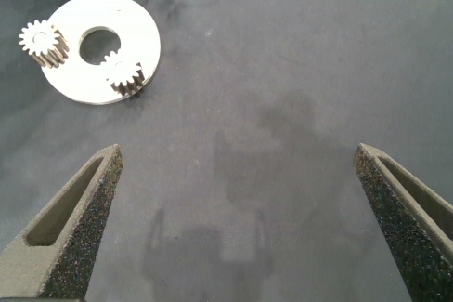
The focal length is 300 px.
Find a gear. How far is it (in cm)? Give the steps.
Location: (42, 37)
Edge pixels: (32, 57), (57, 30)
Apparent span = sqrt((57 - 32)**2 + (57 - 30)**2) = 37 px
Physical span ~ 4.0 cm
Depth = focal length * physical span / apparent span = 300 * 4.0 / 37 = 32.4 cm
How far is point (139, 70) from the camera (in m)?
0.333
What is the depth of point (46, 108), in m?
0.339
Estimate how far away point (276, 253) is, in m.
0.317
